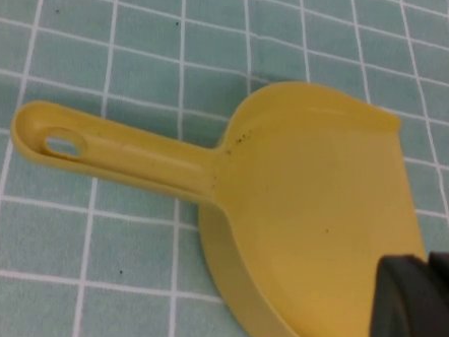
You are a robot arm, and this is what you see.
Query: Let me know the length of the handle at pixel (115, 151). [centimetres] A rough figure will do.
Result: ~11 cm
